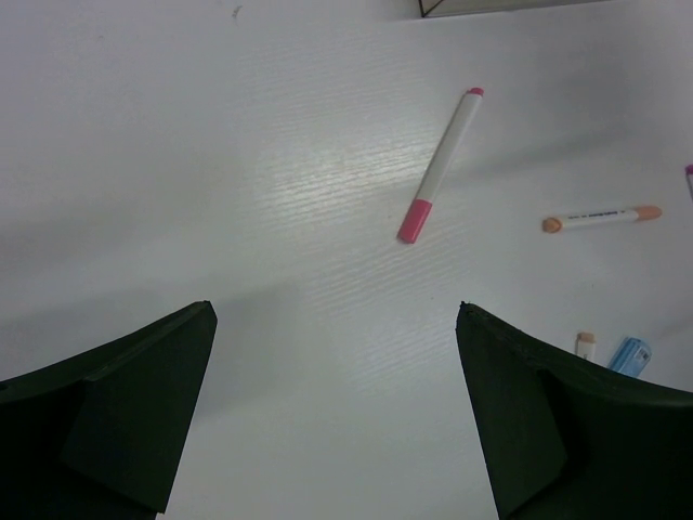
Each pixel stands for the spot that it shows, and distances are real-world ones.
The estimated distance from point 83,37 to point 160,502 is 24cm.
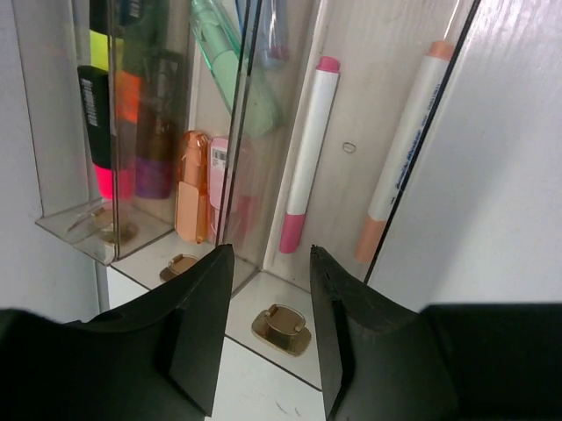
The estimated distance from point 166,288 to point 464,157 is 15cm.
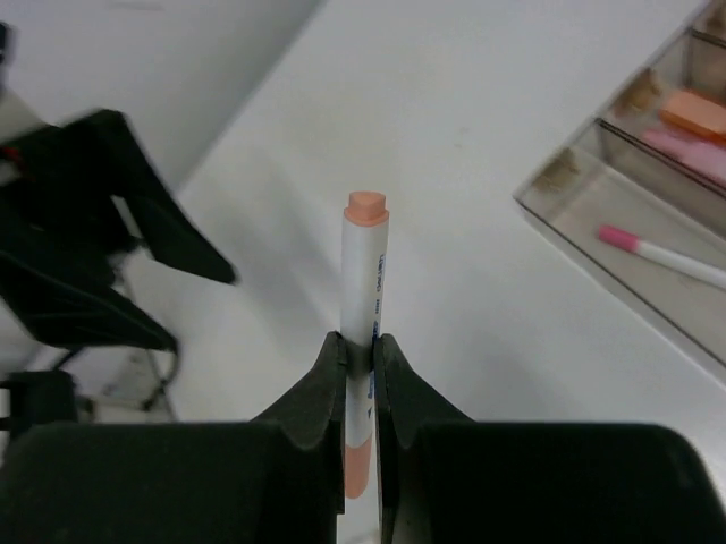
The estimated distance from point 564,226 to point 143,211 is 32cm.
